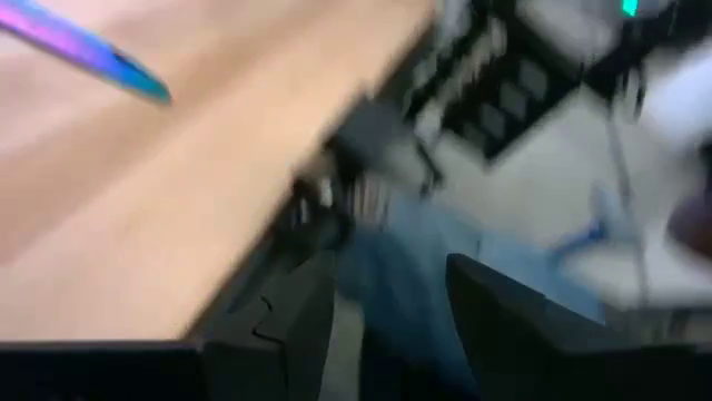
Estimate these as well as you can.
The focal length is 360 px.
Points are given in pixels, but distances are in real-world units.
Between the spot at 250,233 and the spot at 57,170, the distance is 8.5 cm.
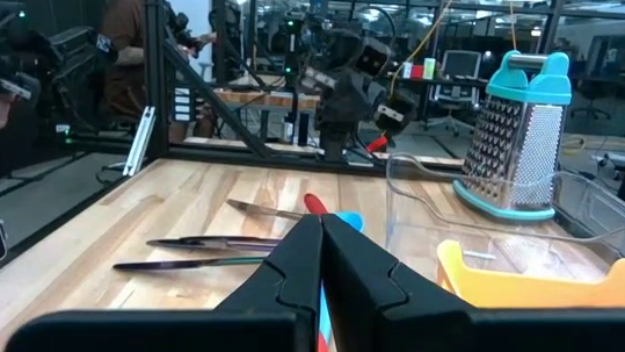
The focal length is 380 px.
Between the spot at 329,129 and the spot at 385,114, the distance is 17.0 cm.
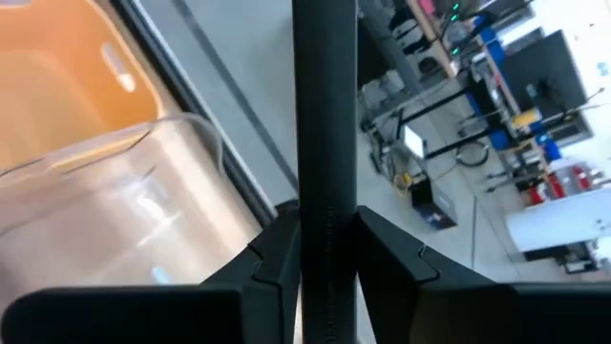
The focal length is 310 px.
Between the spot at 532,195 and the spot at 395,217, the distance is 301.3 cm.
